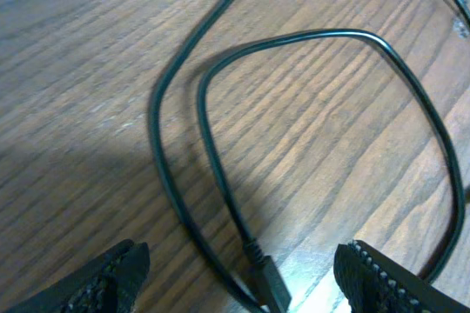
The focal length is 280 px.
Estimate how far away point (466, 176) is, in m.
0.169
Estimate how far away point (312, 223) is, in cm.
13.0
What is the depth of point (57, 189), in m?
0.101
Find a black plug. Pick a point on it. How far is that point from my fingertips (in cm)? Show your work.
Where the fingertips would meet: at (240, 256), depth ≈ 9.5 cm
Black plug: at (269, 288), depth ≈ 11.0 cm
Forward = object depth - fingertip depth = 11.0 - 9.5 = 1.5 cm
Right of the fingertips ≈ 1.1 cm
Down from the fingertips ≈ 1.8 cm
Distance = sqrt(forward^2 + right^2 + down^2) = sqrt(1.5^2 + 1.1^2 + 1.8^2) = 2.6 cm
